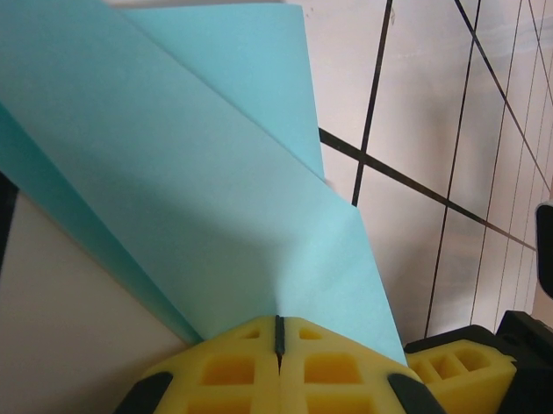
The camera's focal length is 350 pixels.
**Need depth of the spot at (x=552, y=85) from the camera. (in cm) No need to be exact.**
Approx. 46cm.

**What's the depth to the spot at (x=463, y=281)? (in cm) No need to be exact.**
Approx. 24cm.

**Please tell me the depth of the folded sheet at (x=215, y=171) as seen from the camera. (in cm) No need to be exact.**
Approx. 8cm.

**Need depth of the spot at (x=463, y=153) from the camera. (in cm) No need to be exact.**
Approx. 21cm.

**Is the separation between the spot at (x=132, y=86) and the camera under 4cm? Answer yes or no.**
No.

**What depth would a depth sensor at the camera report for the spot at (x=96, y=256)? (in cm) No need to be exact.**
Approx. 6cm.

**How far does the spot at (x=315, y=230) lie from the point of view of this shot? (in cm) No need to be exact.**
Approx. 10cm.

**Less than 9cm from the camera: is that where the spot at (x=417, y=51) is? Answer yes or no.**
No.

